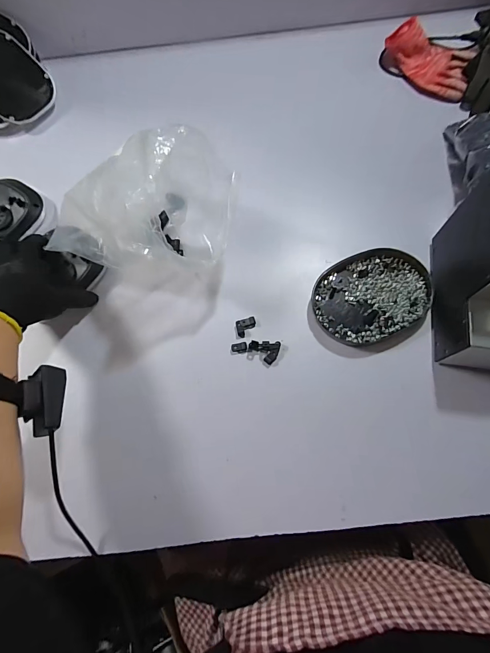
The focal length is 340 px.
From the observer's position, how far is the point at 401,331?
1.431 feet

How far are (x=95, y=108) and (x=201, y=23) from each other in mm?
279

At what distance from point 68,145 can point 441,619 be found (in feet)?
3.031

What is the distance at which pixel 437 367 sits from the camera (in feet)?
1.389

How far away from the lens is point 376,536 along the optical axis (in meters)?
0.445

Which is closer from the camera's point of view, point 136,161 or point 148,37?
point 136,161

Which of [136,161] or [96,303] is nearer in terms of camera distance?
[136,161]

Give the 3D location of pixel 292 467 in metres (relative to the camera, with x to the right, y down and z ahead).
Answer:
(0.058, 0.170, 0.407)

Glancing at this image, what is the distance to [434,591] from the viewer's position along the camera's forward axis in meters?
0.271

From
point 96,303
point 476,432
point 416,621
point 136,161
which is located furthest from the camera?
point 96,303

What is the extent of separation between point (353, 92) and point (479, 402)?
60.4 centimetres

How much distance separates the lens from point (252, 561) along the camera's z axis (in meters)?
0.487

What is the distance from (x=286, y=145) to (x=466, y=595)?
32.18 inches

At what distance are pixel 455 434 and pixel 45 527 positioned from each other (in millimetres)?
495

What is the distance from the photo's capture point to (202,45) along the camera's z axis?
722 mm

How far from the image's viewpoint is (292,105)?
0.735 metres

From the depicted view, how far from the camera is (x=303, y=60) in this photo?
0.686 m

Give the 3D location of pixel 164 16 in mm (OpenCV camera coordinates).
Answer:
(-158, -608, 661)

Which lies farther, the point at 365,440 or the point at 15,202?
the point at 15,202

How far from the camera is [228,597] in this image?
0.470m

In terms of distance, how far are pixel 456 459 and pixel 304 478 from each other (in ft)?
0.584

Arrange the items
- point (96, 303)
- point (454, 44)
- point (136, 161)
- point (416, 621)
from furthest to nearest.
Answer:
point (454, 44)
point (96, 303)
point (136, 161)
point (416, 621)

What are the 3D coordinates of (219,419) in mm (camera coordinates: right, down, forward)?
(-32, 117, 421)
